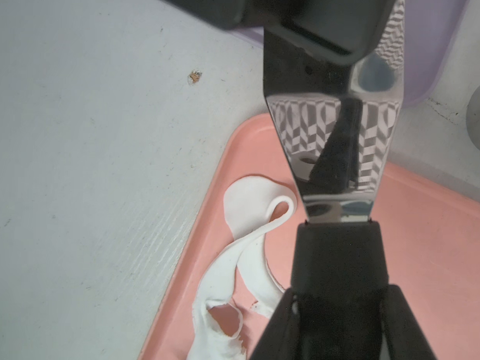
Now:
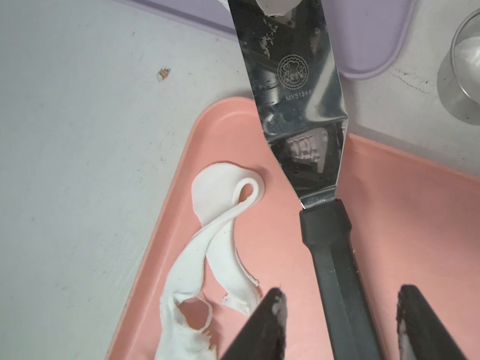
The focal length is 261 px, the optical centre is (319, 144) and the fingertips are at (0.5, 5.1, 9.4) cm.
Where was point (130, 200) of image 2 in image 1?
[159, 205]
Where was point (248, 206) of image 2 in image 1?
[283, 222]
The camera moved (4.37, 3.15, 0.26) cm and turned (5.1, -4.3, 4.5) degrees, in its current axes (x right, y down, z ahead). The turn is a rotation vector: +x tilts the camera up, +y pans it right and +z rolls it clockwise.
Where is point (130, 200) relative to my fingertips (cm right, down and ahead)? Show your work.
Match in image 1: (159, 205)
Lens distortion: small
Without the rotation = (159, 205) rotated by (-5.1, 4.3, -4.5) degrees = (187, 239)
Shift in x = 187 − 130 = 57 px
Pixels from centre = 187 − 319 = -132 px
Depth = (focal length × move right − pixels from centre × move ahead) ÷ shift = (261 × 4.37 − (-132) × 0.26) ÷ 57 = (1140.57 − (-34.32)) ÷ 57 = 1174.89 ÷ 57 = 20.6 cm
Right of the camera ≈ -15.1 cm
Down from the camera ≈ 4.1 cm
Offset = (right, down, depth) − fingertips = (-15.1, 4.1, 20.6) − (0.5, 5.1, 9.4) = (-15.6, -1.0, 11.2) cm
Would closing now pinch that exact spot? no
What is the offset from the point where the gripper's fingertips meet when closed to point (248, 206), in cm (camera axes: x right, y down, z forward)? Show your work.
Match in image 1: (283, 222)
Lens distortion: small
Without the rotation = (283, 222) rotated by (-5.1, 4.3, -4.5) degrees = (309, 249)
Shift in x = 309 − 248 = 61 px
Pixels from centre = 309 − 319 = -10 px
Depth = (focal length × move right − pixels from centre × move ahead) ÷ shift = (261 × 4.37 − (-10) × 0.26) ÷ 61 = (1140.57 − (-2.6)) ÷ 61 = 1143.17 ÷ 61 = 18.7 cm
Right of the camera ≈ -5.1 cm
Down from the camera ≈ 4.1 cm
Offset = (right, down, depth) − fingertips = (-5.1, 4.1, 18.7) − (0.5, 5.1, 9.4) = (-5.6, -1.0, 9.3) cm
Would closing now pinch that exact spot? no
